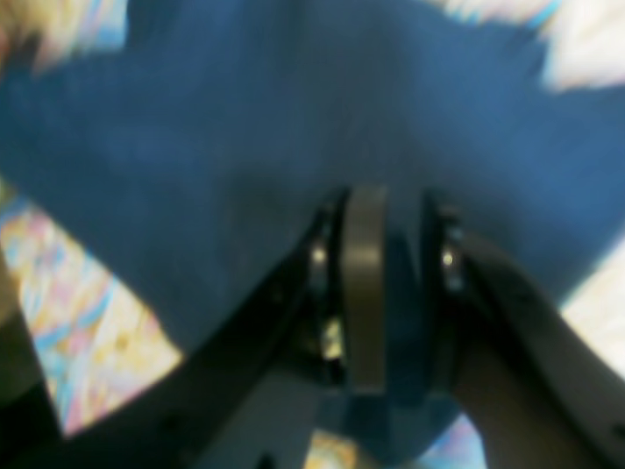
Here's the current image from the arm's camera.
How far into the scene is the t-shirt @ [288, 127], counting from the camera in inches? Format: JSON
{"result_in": 8.5}
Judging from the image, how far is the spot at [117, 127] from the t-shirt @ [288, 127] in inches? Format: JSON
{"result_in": 3.3}
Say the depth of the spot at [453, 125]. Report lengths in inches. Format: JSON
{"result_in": 7.3}
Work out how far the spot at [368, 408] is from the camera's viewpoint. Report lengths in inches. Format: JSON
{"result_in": 7.1}
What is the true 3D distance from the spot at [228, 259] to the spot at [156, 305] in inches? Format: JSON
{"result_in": 1.6}
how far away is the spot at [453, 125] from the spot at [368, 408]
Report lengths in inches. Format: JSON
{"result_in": 4.5}
